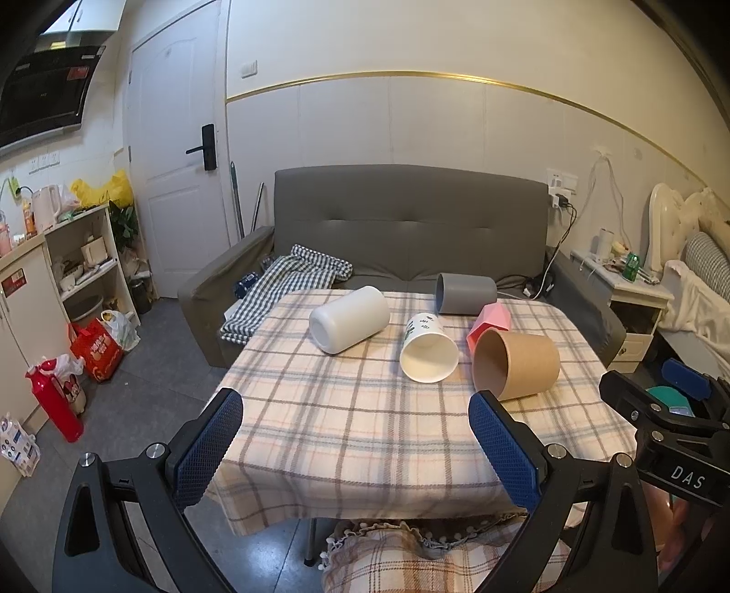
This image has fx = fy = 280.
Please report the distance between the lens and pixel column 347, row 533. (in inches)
11.9 in

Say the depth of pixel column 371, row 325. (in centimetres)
39.8 cm

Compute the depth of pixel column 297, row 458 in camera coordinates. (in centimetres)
24.8 cm

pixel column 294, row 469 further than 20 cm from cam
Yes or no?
yes

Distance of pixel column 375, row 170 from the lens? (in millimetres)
991 mm

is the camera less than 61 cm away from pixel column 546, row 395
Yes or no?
yes

